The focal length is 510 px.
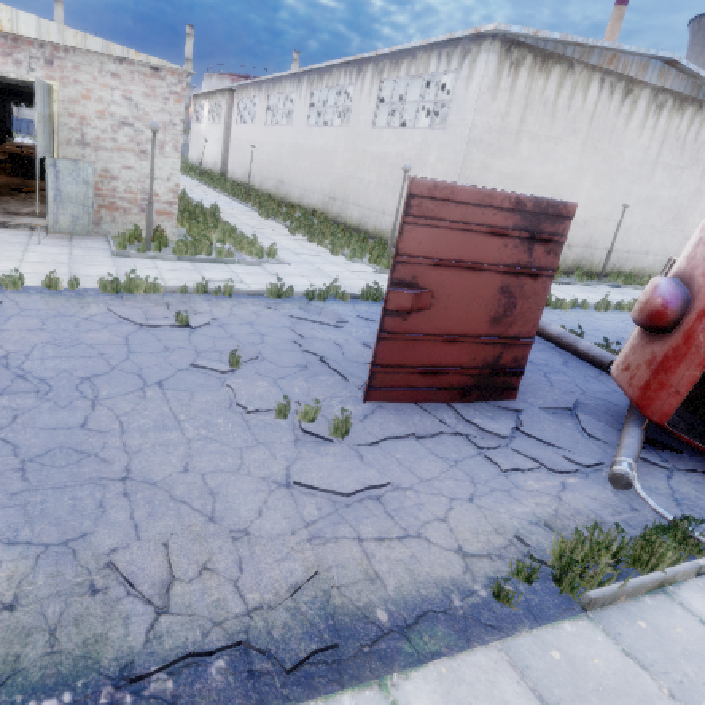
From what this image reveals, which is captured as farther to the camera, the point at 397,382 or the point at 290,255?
the point at 290,255

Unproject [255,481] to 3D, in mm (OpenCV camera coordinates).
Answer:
(-1011, 1309, 5195)

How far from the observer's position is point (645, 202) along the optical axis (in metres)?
23.9

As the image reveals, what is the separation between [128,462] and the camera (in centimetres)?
504

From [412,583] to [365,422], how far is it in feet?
8.52

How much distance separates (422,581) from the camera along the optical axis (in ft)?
14.5

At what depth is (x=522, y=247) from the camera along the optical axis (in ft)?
23.8

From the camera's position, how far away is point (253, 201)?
99.6 ft

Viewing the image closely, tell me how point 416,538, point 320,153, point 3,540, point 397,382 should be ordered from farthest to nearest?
point 320,153 → point 397,382 → point 416,538 → point 3,540

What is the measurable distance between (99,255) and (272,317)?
5650mm

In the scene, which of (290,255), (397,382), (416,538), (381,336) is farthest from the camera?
(290,255)

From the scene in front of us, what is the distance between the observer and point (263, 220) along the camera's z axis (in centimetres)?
2407

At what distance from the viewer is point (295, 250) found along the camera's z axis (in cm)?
1772

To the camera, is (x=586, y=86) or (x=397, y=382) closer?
(x=397, y=382)

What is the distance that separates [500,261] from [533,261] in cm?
56

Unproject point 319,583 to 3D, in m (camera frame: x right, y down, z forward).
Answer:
(-0.28, 1.81, 4.08)

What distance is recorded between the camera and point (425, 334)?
723 centimetres

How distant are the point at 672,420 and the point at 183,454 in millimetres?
7970

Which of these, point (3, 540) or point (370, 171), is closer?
point (3, 540)

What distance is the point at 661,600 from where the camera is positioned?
486cm

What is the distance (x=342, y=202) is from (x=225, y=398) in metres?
21.4

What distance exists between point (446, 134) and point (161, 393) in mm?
16607

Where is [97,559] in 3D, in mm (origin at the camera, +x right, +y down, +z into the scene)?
(-1999, 1611, 3872)
